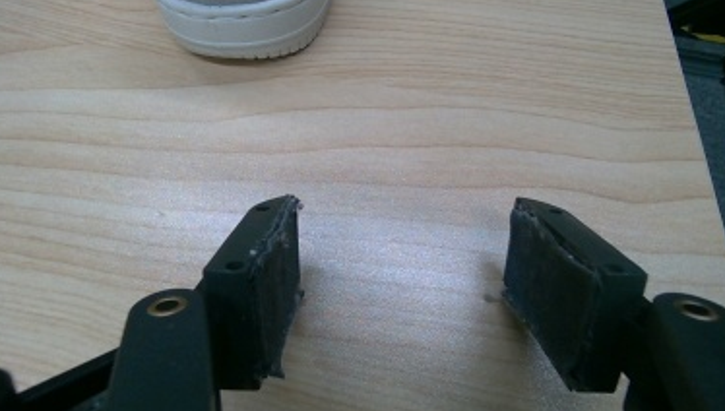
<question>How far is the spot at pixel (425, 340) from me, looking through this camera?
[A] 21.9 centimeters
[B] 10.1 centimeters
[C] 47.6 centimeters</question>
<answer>B</answer>
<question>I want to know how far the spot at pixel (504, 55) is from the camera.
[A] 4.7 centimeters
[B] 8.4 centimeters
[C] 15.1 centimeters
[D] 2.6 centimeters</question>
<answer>C</answer>
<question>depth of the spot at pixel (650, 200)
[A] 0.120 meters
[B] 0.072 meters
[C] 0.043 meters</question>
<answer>A</answer>
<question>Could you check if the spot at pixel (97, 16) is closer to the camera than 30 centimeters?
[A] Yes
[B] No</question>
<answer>A</answer>
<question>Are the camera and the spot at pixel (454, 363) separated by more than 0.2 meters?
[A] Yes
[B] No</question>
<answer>B</answer>
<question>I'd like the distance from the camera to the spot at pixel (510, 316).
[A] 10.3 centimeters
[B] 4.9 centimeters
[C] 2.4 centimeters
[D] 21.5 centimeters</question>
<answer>A</answer>
